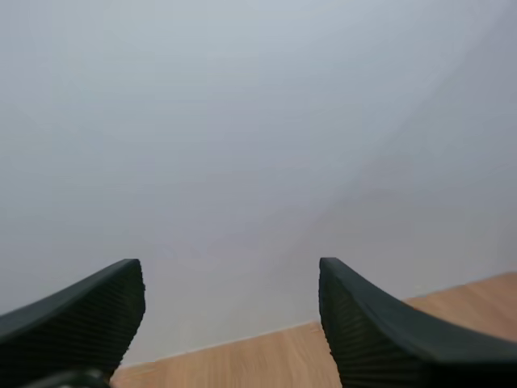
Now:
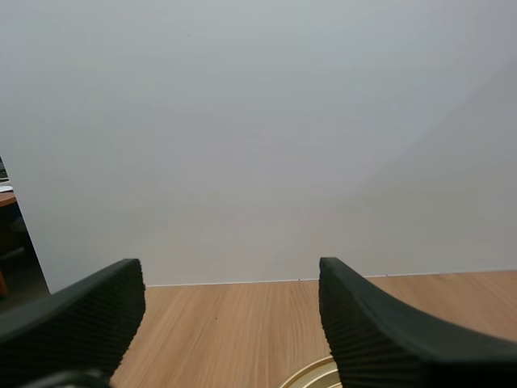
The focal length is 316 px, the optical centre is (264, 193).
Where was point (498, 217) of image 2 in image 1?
[412, 274]
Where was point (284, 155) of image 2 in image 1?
[222, 251]
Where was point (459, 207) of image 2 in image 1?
[380, 271]
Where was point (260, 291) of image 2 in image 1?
[217, 377]
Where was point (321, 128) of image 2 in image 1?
[253, 223]
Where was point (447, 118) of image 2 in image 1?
[359, 201]
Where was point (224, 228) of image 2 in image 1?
[174, 323]
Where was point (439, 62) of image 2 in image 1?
[346, 158]
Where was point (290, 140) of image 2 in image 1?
[226, 237]
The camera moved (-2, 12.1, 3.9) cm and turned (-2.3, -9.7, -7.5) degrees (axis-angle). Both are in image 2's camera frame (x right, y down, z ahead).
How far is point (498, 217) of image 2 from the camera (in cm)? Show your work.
In image 1: (412, 274)
Lens distortion: small
With the camera's turn undone = (412, 274) rotated by (2.3, 9.7, 7.5) degrees = (469, 292)
Disparity in y = 292 − 217 = 75 px
Pixels from centre = 292 − 193 = 99 px
Depth = (focal length × move down − pixels from centre × move ahead) / disparity = (316 × 12.1 − 99 × 3.9) / 75 = (3823.6 − 386.1) / 75 = 3437.5 / 75 = 45.8 cm
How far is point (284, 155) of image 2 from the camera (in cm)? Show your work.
In image 1: (222, 251)
Lens distortion: small
With the camera's turn undone = (222, 251) rotated by (2.3, 9.7, 7.5) degrees = (269, 235)
Disparity in y = 235 − 155 = 80 px
Pixels from centre = 235 − 193 = 42 px
Depth = (focal length × move down − pixels from centre × move ahead) / disparity = (316 × 12.1 − 42 × 3.9) / 80 = (3823.6 − 163.8) / 80 = 3659.8 / 80 = 45.7 cm
